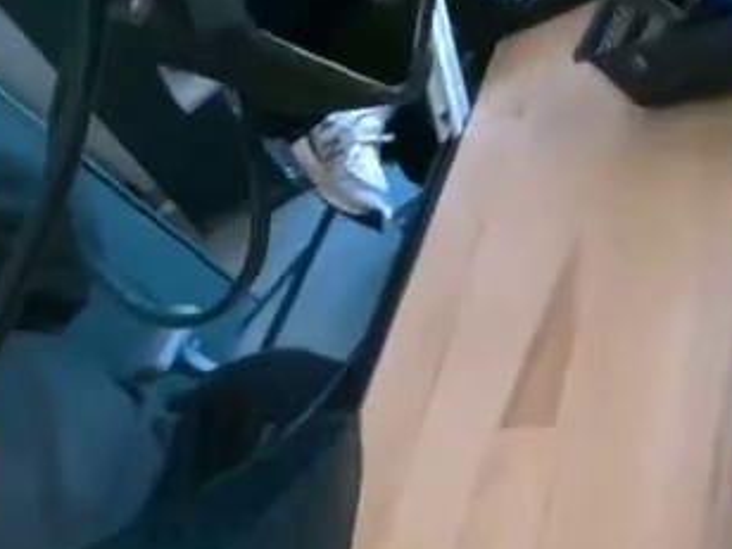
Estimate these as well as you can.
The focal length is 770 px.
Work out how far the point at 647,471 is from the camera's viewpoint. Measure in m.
0.286 meters.
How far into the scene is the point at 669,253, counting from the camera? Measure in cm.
34.9 centimeters.
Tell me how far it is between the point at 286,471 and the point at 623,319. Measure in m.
0.286 meters.
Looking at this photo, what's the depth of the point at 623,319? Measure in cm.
34.2 centimeters.
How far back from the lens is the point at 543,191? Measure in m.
0.446 meters.
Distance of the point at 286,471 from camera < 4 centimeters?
No.
